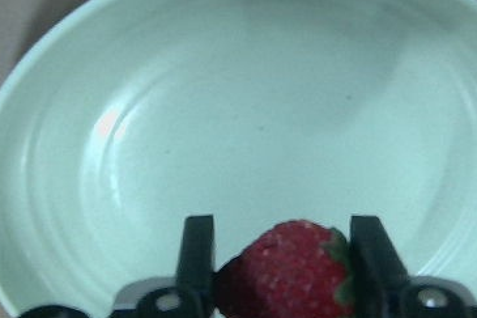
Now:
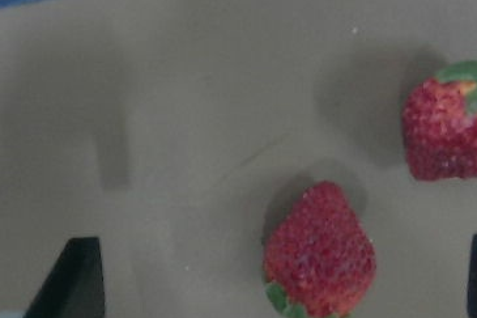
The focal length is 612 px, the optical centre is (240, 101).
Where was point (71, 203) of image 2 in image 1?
out of view
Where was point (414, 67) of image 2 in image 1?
out of view
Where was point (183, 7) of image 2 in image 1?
out of view
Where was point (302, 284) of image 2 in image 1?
out of view
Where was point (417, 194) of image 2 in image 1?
out of view
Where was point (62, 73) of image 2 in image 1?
out of view
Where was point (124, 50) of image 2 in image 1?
out of view
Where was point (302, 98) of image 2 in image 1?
out of view
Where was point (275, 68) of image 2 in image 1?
out of view
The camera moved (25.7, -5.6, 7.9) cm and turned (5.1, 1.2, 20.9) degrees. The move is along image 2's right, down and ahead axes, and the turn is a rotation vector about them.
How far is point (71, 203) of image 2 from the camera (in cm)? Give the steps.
In image 1: out of view, so can't triangulate
Estimated depth ≈ 16.7 cm
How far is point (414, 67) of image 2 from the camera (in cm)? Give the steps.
In image 1: out of view, so can't triangulate
Estimated depth ≈ 17.9 cm
